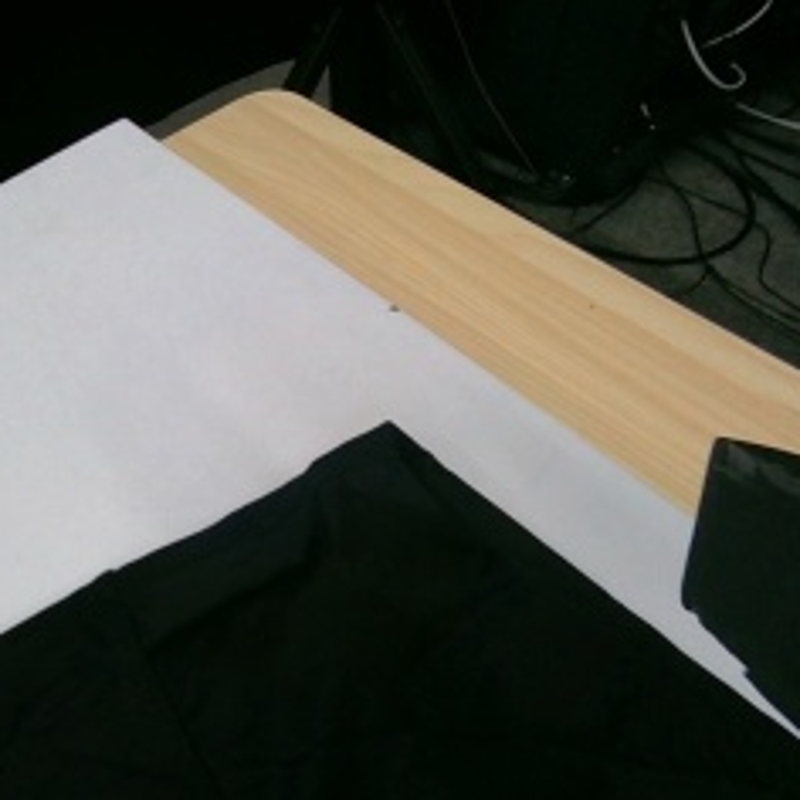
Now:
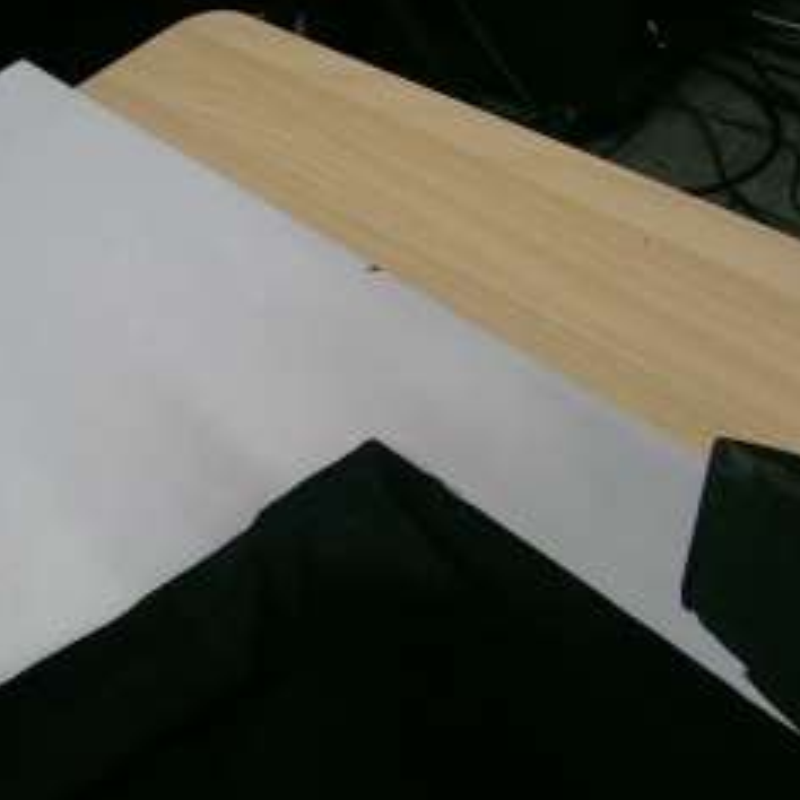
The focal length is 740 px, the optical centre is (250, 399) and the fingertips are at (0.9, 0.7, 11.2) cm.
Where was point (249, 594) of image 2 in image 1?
[304, 513]
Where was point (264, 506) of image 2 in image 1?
[313, 459]
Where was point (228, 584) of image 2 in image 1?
[290, 506]
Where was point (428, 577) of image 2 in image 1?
[421, 511]
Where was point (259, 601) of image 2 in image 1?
[310, 518]
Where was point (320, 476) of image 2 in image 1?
[353, 442]
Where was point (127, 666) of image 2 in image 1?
[219, 553]
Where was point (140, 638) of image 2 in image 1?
[228, 537]
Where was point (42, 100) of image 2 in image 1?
[140, 152]
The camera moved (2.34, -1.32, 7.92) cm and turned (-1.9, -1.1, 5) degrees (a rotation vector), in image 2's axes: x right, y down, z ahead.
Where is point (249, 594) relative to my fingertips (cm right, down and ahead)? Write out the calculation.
Match in image 1: (304, 513)
Lens distortion: small
Corrected for the turn = (304, 513) rotated by (1.9, 1.1, -5) degrees = (327, 482)
Disparity in y = 482 - 594 = -112 px
Pixels from centre = 482 - 399 = 83 px
Depth = (focal length * move down - pixels from centre * move ahead) / disparity = (740 * (-1.32) - 83 * 7.92) / (-112) = (-976.8 - 657.36) / (-112) = -1634.16 / (-112) = 14.6 cm
Right of the camera = (x - centre x) * depth / focal length = (249 - 250) * 14.6 / 740 = 0.0 cm
Down from the camera = (y - centre y) * depth / focal length = (594 - 399) * 14.6 / 740 = 3.8 cm
Offset = (right, down, depth) - fingertips = (0.0, 3.8, 14.6) - (0.9, 0.7, 11.2) = (-0.9, 3.1, 3.4) cm
Between the fingers? no
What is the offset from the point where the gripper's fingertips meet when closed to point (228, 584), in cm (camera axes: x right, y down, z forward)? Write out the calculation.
Match in image 1: (290, 506)
Lens distortion: small
Corrected for the turn = (290, 506) rotated by (1.9, 1.1, -5) degrees = (312, 477)
Disparity in y = 477 - 584 = -107 px
Pixels from centre = 477 - 399 = 78 px
Depth = (focal length * move down - pixels from centre * move ahead) / disparity = (740 * (-1.32) - 78 * 7.92) / (-107) = (-976.8 - 617.76) / (-107) = -1594.56 / (-107) = 14.9 cm
Right of the camera = (x - centre x) * depth / focal length = (228 - 250) * 14.9 / 740 = -0.4 cm
Down from the camera = (y - centre y) * depth / focal length = (584 - 399) * 14.9 / 740 = 3.7 cm
Offset = (right, down, depth) - fingertips = (-0.4, 3.7, 14.9) - (0.9, 0.7, 11.2) = (-1.3, 3.0, 3.7) cm
Between the fingers? no
